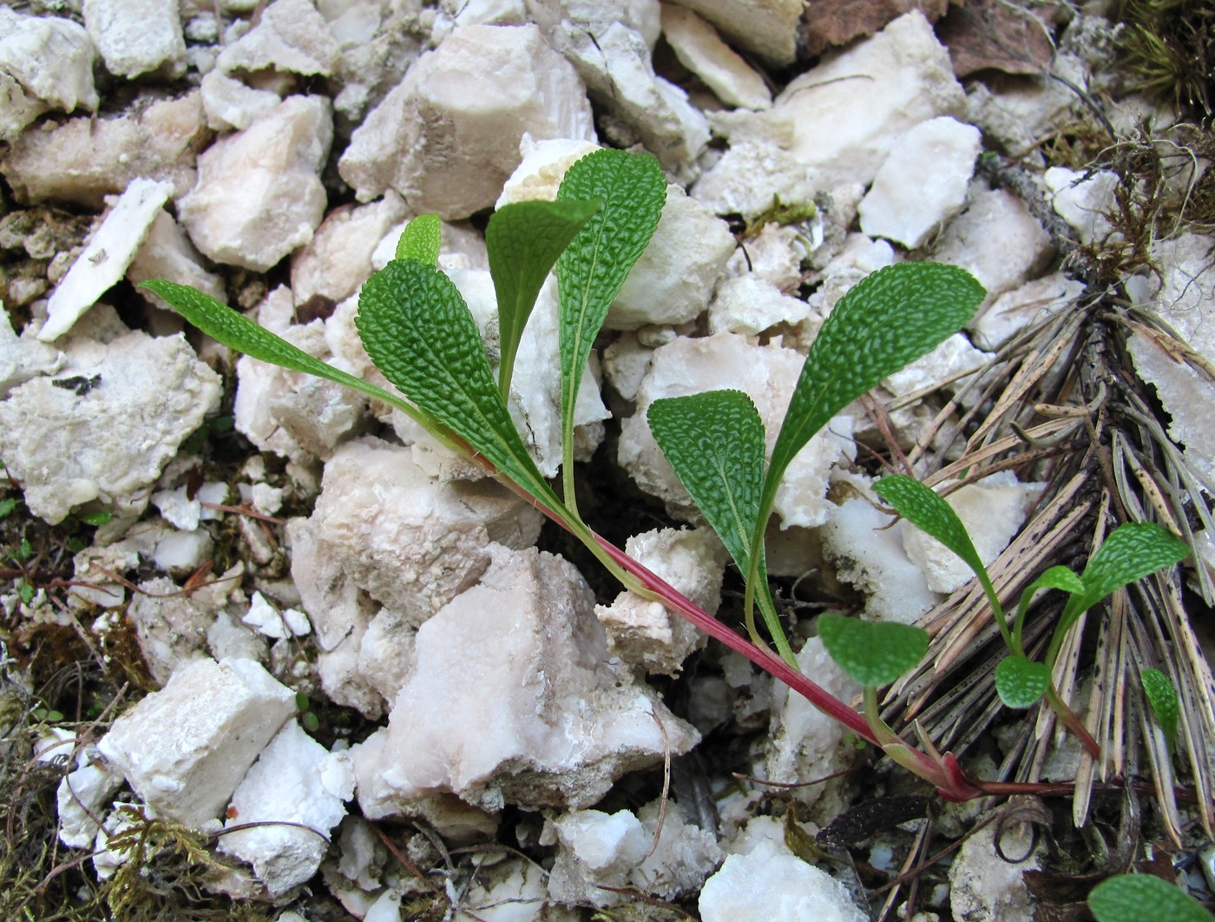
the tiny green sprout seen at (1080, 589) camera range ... 145 millimeters
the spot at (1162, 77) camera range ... 199 millimeters
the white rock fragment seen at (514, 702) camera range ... 162 millimeters
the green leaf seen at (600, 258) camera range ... 167 millimeters
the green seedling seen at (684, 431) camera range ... 162 millimeters
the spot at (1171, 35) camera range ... 199 millimeters
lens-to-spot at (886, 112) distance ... 207 millimeters
